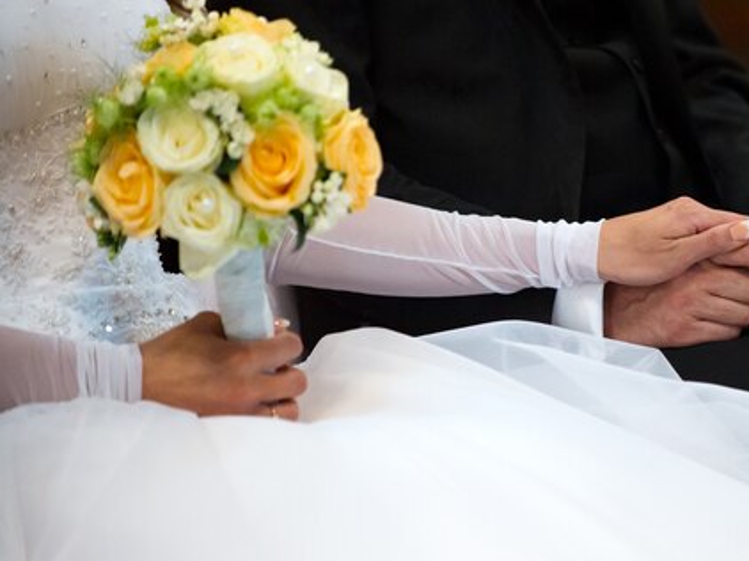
1. distance camera the bouquet stem wrap
In metres, please.
1.8 m
2. What's the distance from my viewpoint to the bridal bouquet (metres)?
1.7 m
3. Can you tell me whether the surface at [696, 338] or the surface at [300, 190] is closer to the camera?
the surface at [300, 190]
4. How far off is the surface at [646, 39] from whoever took this picture (metres)?
2.4 m
5. The surface at [478, 308] — depth (metres)?
2.2 m
